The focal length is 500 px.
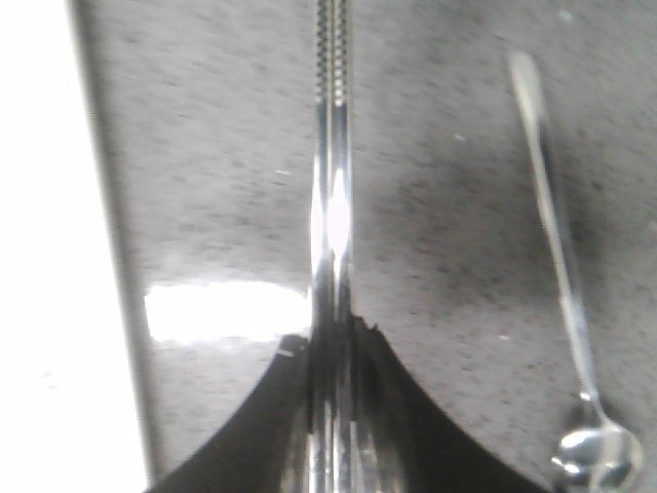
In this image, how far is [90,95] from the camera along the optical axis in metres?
0.20

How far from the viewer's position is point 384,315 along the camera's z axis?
0.673 ft

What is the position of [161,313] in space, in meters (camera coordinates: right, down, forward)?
(-0.067, 0.033, 0.209)

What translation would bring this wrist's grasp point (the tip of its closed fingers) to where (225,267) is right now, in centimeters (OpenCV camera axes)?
(-4.4, -1.9, 8.9)

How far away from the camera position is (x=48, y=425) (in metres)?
0.21

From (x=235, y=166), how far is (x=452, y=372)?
0.395 feet

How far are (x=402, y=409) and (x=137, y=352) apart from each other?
160mm

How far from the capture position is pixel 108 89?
0.20 metres

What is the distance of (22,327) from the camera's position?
211 mm

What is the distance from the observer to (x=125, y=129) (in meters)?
0.20

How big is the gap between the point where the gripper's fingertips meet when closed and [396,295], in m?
0.09

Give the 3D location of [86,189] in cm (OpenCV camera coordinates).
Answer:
(-9.5, -1.8, 20.2)

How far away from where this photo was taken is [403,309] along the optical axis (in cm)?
20.4

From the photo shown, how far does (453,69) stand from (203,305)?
0.14m

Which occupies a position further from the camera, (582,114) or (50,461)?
(50,461)

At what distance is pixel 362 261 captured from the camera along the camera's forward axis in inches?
7.99

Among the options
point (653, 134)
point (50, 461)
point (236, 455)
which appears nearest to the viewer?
point (236, 455)

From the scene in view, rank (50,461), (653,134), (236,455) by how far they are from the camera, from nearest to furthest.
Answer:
(236,455) < (653,134) < (50,461)

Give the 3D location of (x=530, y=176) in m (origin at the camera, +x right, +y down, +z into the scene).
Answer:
(0.079, -0.023, 0.197)

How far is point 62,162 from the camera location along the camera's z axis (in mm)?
202

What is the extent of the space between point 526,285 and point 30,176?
0.661ft

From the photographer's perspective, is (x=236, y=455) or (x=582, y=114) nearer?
(x=236, y=455)

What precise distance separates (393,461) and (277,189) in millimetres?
144

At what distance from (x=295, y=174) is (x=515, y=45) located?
0.10 m

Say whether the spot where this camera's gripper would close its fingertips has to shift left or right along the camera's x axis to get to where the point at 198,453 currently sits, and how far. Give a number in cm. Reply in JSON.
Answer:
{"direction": "left", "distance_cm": 2.1}

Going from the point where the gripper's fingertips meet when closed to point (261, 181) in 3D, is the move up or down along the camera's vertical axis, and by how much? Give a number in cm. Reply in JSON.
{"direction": "up", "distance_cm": 5.3}
